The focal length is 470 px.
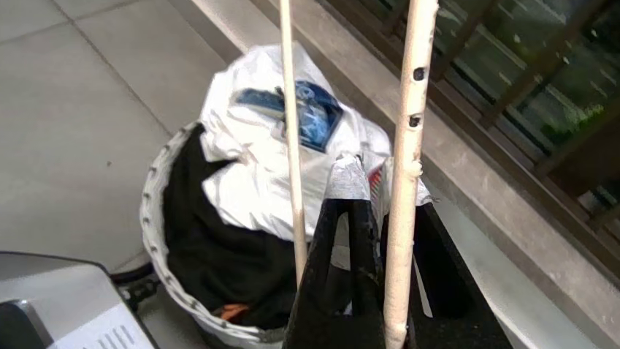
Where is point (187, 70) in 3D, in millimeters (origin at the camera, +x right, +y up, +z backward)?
(-284, 241, -1127)

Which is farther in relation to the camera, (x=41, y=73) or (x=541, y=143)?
(x=41, y=73)

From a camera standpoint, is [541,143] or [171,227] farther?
[541,143]

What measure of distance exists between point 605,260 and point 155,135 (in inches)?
34.79

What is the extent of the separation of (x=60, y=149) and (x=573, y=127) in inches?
37.05

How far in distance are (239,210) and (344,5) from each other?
1.673 feet

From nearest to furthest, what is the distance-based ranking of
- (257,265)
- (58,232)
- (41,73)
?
(257,265)
(58,232)
(41,73)

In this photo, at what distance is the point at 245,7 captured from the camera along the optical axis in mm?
1027

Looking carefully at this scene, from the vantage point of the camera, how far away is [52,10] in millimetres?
1127

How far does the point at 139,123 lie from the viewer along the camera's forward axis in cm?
102.6

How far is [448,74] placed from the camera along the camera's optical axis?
0.845 metres

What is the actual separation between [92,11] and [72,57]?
0.149 m

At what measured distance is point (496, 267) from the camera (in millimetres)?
861

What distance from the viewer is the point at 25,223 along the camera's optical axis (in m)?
0.867

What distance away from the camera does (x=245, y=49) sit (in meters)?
1.097

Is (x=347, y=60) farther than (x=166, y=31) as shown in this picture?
No

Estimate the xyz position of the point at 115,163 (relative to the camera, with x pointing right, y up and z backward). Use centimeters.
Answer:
(-38.8, 2.1, -96.7)

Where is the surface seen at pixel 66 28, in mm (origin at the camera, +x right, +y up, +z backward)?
(-552, 332, -1113)

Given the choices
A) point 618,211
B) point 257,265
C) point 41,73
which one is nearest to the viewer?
point 257,265

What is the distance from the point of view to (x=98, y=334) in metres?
0.577

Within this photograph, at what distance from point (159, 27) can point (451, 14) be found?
717 millimetres

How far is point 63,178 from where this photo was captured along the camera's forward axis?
927 millimetres

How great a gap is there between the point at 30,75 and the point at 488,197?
95.6 cm
